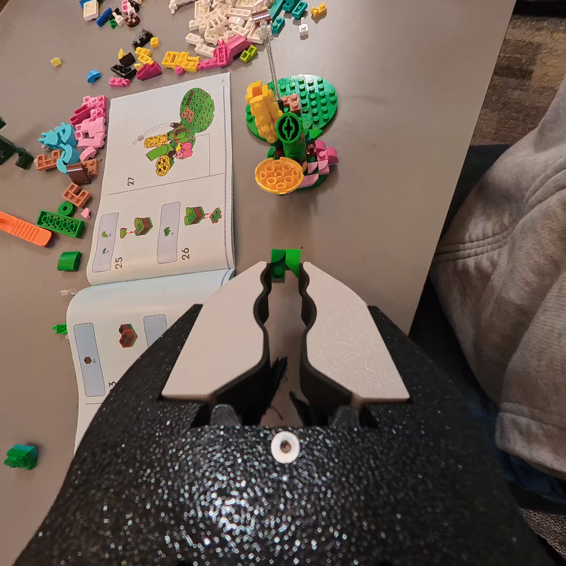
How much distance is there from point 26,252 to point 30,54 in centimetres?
25.9

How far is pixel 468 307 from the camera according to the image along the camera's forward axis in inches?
8.17

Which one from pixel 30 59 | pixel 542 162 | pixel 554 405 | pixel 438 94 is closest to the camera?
pixel 554 405

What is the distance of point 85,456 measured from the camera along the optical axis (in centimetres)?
5.1

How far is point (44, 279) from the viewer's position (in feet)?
0.684

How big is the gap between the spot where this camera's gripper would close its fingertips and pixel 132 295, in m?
0.118

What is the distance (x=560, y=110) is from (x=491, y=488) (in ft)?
0.834

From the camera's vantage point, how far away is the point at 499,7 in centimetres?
19.9

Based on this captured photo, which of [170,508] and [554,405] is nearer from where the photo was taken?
[170,508]

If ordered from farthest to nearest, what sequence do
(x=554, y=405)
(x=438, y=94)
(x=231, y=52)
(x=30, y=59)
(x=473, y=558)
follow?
(x=30, y=59) > (x=231, y=52) > (x=438, y=94) > (x=554, y=405) > (x=473, y=558)

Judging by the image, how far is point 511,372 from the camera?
0.147 metres

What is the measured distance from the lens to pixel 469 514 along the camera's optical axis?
0.135ft

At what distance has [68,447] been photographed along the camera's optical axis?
17.3 cm

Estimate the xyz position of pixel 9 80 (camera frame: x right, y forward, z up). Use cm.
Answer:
(-31.8, 27.7, 23.6)

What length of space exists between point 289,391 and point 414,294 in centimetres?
10.6

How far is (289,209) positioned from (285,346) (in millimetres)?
105

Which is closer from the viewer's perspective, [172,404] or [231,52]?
[172,404]

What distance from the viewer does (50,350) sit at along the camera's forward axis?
192 millimetres

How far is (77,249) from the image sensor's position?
211 millimetres

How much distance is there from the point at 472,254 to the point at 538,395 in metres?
0.120

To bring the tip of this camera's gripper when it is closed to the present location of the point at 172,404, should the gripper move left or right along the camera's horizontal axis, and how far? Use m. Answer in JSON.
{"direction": "left", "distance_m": 0.029}

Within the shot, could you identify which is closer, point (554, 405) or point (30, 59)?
point (554, 405)

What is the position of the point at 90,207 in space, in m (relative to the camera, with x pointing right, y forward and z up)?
(-0.178, 0.219, 0.070)

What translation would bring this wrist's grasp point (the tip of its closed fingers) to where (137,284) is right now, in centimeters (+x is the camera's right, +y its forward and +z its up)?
(-11.4, 4.2, -1.1)

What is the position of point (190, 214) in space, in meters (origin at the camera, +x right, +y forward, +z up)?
(-0.077, 0.196, 0.057)

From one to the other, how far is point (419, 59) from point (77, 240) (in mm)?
335

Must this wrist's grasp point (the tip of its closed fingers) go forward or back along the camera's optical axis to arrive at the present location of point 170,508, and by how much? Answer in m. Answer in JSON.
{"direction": "back", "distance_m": 0.102}
